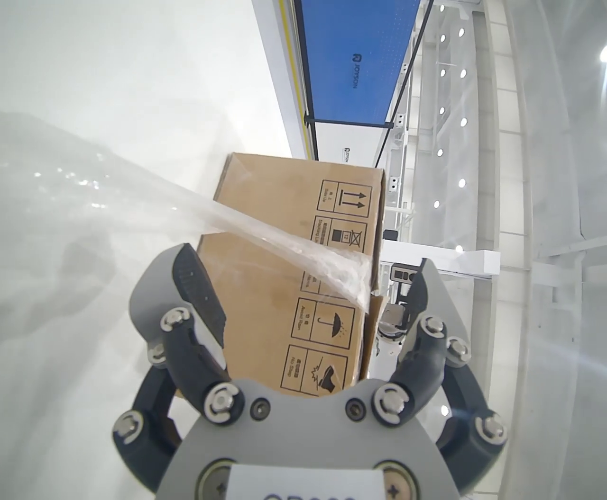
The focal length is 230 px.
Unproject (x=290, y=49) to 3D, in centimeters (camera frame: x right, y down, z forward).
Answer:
(-17.0, -187.0, 202.2)

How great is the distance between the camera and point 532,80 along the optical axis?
6.557 meters

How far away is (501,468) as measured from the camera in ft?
17.373

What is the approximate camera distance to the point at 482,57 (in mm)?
7728

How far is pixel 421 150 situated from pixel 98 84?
10515mm

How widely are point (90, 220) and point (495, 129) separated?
1075.1 centimetres

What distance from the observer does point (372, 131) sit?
3.044 metres

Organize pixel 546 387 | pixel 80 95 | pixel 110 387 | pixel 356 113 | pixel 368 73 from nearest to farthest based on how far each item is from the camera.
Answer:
pixel 80 95 → pixel 110 387 → pixel 368 73 → pixel 356 113 → pixel 546 387

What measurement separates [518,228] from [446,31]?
8.066 metres

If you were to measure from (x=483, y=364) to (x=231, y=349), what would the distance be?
29.714ft

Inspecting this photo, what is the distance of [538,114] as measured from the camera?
21.189ft

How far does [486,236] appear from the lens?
7711 millimetres

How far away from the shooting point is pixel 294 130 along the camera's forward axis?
8.673 ft

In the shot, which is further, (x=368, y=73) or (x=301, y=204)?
(x=368, y=73)

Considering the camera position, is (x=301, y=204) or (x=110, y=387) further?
(x=301, y=204)

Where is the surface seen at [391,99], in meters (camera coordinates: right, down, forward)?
(0.935, -1.713, 2.503)

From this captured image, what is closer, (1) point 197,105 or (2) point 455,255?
(1) point 197,105

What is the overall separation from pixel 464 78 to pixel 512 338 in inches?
363.04

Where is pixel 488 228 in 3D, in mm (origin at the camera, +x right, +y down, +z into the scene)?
(6278, -765, 7702)

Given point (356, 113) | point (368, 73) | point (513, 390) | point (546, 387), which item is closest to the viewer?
point (368, 73)

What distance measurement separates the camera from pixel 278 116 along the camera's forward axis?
0.365 m

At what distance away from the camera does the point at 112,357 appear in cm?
14.4

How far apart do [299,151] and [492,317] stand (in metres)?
7.534
